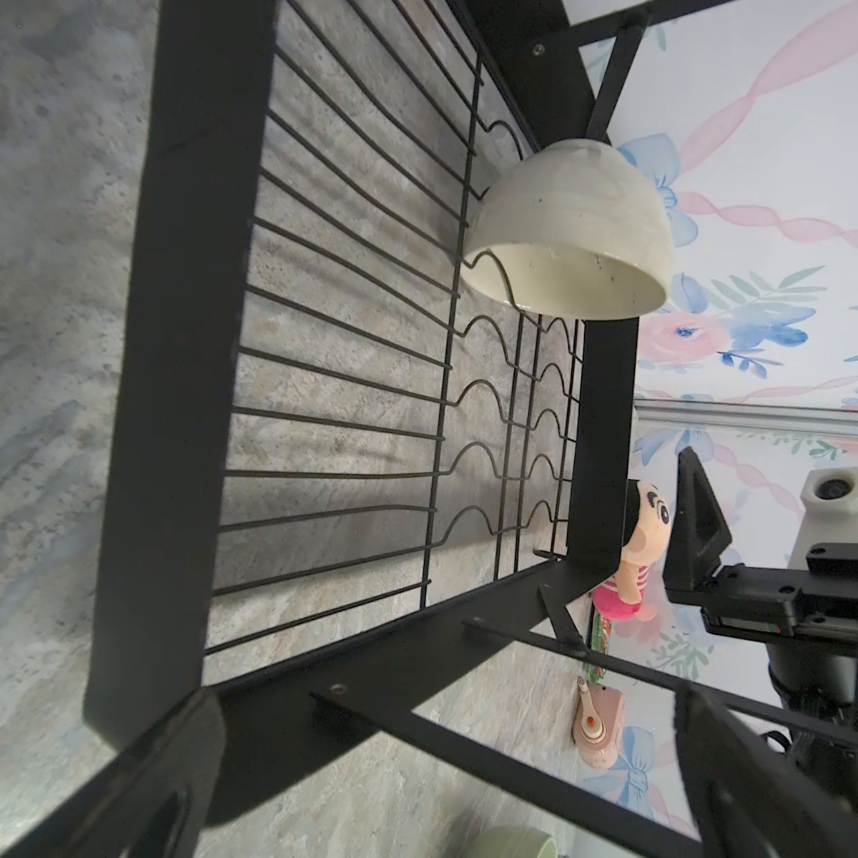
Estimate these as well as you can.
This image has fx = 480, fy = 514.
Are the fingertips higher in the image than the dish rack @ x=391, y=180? No.
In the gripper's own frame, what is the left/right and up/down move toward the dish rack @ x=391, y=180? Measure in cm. It's 2.8 cm left and 8.7 cm up.
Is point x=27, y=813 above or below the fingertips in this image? Point x=27, y=813 appears below the fingertips in the image.
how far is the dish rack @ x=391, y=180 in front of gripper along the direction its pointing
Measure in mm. Something like 189 mm.
